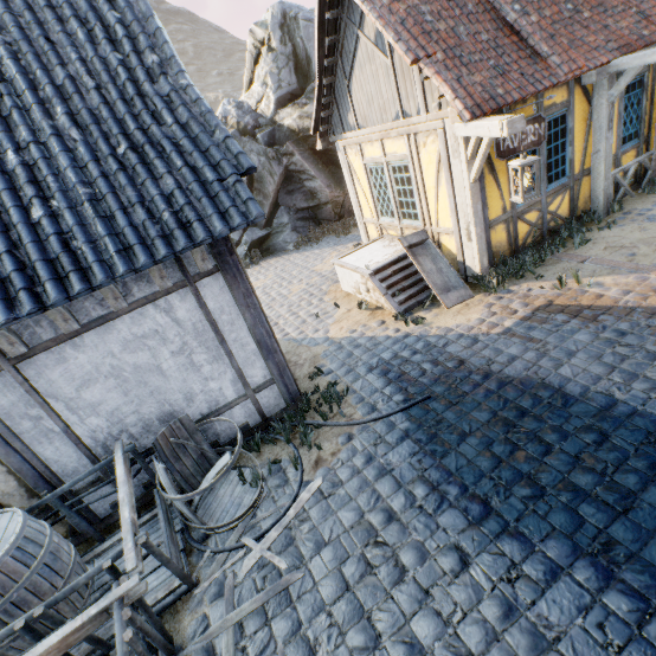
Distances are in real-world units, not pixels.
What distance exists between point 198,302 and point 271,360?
1305 mm

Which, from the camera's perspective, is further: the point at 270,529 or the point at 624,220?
the point at 624,220

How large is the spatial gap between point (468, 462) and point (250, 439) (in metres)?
2.98

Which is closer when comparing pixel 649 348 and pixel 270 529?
pixel 270 529

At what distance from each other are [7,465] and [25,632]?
6.43 ft

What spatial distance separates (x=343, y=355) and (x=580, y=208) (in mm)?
6216

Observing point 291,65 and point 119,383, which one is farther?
point 291,65

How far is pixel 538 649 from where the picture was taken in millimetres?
2666

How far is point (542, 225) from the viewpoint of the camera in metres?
7.65

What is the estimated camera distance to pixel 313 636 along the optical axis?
3210 mm

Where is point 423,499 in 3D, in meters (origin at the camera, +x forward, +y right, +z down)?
(3.92, 1.00, 1.79)

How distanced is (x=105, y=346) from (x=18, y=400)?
3.30ft

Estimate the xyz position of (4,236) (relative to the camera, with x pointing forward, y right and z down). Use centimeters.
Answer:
(337, -279, -79)

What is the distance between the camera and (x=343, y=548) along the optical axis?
3.76 meters

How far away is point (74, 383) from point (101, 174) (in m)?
2.30

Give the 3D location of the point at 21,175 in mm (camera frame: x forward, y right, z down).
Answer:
(3554, -2780, -1386)

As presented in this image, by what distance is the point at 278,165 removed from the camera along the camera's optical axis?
13335mm

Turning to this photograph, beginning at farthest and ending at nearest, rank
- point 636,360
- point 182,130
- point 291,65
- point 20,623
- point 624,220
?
point 291,65 → point 624,220 → point 636,360 → point 182,130 → point 20,623

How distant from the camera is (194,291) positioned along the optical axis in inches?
182

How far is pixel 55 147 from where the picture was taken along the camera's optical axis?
12.1 ft

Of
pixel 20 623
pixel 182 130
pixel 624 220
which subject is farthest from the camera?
pixel 624 220

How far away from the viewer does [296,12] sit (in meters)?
13.0

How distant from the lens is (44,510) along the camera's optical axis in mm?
4629
